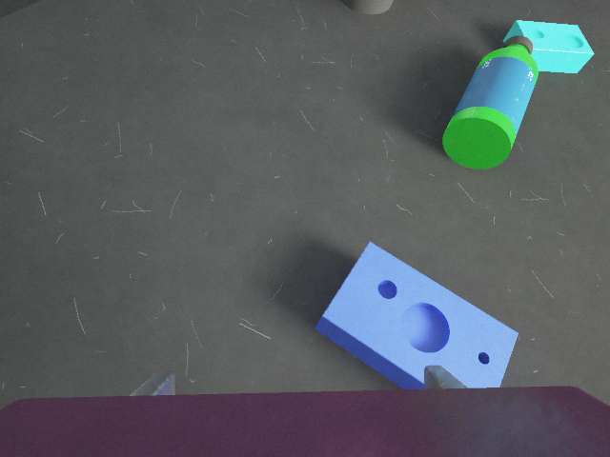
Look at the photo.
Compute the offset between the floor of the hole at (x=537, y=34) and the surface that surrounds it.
0.004 m
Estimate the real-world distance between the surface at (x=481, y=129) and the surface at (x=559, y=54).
0.195 m
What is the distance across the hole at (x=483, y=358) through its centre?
0.007 m
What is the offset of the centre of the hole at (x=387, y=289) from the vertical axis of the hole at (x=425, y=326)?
0.033 m
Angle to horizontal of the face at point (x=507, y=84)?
2°
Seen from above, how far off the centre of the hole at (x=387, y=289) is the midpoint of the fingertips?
0.095 m
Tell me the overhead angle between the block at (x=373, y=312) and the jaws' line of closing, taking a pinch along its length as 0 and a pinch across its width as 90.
34°
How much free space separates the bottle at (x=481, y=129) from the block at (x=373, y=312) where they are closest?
0.138 m
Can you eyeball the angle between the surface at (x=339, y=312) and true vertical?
90°
